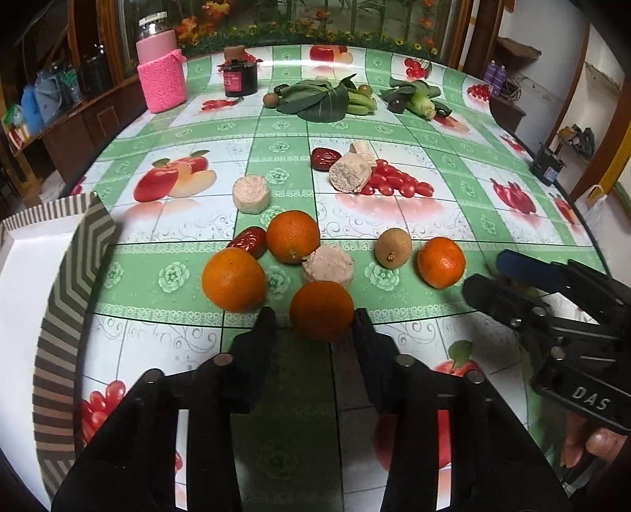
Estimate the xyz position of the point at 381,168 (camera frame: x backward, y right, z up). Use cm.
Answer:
(-21.5, 6.6, 8.5)

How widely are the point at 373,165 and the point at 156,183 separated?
200mm

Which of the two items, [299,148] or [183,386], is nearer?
[183,386]

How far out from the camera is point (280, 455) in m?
0.087

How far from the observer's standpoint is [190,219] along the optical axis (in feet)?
0.545

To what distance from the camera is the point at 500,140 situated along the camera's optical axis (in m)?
0.346

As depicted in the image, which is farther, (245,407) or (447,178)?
(447,178)

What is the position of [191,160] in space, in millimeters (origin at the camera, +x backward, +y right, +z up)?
(-210, -123, 98)

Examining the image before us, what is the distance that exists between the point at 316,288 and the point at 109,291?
147 mm

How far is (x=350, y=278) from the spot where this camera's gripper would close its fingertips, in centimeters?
3.1

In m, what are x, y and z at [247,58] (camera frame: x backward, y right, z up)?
(-0.370, -0.137, 0.419)

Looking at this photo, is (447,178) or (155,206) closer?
(155,206)

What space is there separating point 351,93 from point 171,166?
24.0cm

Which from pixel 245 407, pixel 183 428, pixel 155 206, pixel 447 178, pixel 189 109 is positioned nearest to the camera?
pixel 245 407

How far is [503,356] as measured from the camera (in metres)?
0.116

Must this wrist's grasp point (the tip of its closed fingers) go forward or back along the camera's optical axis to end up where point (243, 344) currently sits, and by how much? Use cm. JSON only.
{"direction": "back", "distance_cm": 4.2}

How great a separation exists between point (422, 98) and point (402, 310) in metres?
0.349

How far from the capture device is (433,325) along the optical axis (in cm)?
13.1

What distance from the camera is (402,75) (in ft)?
1.309

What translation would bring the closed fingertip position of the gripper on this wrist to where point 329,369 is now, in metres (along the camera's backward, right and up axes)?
(0.017, 0.009, -0.022)

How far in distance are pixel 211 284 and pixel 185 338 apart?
4.0cm

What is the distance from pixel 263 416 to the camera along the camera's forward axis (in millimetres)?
98

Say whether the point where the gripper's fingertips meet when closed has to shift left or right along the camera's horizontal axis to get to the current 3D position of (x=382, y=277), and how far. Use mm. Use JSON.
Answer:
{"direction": "right", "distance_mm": 44}

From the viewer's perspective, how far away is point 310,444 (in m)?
0.091

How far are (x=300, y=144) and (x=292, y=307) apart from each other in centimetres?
18.2

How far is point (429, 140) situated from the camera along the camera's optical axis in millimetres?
267

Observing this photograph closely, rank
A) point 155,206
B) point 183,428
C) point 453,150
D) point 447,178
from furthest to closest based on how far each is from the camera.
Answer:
1. point 453,150
2. point 447,178
3. point 155,206
4. point 183,428
